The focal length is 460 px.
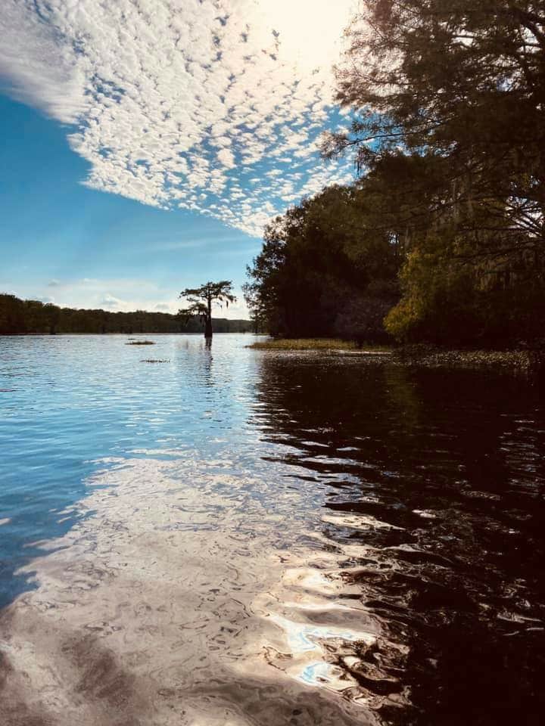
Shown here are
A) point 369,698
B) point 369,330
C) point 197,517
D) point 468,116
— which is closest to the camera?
point 369,698

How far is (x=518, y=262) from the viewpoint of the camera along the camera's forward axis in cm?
1717

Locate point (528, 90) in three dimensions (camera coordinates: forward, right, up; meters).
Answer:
(9.98, 5.60, 5.97)

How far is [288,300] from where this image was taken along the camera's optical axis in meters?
67.5

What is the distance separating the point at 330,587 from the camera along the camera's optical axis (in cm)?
377

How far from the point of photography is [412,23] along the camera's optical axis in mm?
10844

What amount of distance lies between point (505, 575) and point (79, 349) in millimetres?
54793

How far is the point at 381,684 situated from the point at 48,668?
204cm

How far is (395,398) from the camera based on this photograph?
46.3 feet

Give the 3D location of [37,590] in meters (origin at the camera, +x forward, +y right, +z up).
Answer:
(3.77, -1.94, -1.88)

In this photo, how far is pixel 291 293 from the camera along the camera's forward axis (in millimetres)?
66500

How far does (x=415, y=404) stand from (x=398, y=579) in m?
9.69

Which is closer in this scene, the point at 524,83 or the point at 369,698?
the point at 369,698

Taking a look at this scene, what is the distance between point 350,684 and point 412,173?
11.3 metres

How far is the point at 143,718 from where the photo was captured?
8.05 ft

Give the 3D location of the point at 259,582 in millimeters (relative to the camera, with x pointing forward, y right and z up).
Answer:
(3887, -113, -1872)

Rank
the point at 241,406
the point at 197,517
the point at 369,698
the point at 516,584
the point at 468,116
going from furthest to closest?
the point at 241,406, the point at 468,116, the point at 197,517, the point at 516,584, the point at 369,698

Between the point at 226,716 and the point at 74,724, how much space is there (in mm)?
800

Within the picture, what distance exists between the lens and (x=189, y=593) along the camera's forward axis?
12.2 ft

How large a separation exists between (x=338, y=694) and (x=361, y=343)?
44.4m

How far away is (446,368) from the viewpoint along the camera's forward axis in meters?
23.5

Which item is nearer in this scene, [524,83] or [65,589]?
[65,589]

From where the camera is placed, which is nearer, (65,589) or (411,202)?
(65,589)
